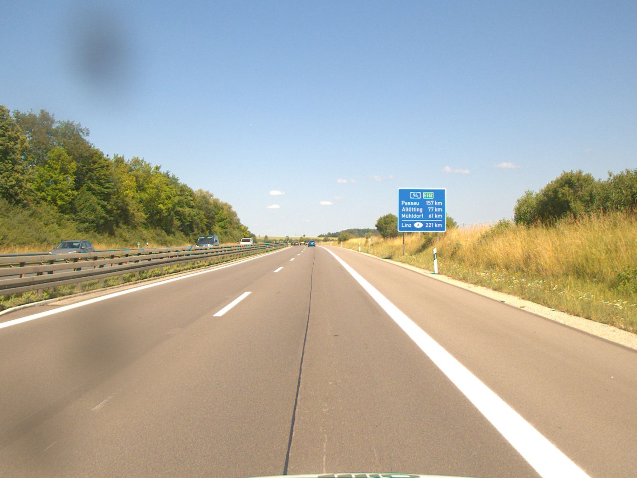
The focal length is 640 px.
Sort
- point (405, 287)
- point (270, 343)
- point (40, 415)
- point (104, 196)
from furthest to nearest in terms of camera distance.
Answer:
1. point (104, 196)
2. point (405, 287)
3. point (270, 343)
4. point (40, 415)

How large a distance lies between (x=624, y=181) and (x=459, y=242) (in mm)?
13759

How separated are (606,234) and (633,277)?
367 cm

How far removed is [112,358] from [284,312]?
5.23 m

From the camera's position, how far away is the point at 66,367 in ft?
25.4

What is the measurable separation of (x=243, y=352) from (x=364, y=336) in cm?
217

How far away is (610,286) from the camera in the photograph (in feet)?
51.8

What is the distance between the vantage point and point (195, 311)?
13.6 metres

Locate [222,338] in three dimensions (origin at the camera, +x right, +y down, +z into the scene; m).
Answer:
(-1.46, 1.45, 9.86)

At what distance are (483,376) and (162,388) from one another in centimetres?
346

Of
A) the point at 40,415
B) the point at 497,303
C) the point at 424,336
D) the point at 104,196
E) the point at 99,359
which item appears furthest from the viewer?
the point at 104,196

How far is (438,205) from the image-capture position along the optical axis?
4634 cm

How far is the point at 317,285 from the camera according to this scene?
20637 millimetres

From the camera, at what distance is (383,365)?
778cm

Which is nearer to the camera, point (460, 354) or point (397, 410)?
point (397, 410)

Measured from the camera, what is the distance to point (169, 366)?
782 centimetres

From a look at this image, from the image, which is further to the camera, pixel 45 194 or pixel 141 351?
pixel 45 194

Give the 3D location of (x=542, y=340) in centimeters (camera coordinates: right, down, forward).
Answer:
(337, 146, 959)

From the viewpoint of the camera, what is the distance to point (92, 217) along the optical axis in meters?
72.6

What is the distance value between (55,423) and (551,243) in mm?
18697

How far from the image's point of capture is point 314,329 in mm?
10917

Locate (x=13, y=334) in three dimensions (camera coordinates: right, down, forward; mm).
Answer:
(-4955, 1470, 10590)

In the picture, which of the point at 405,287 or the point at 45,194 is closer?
the point at 405,287
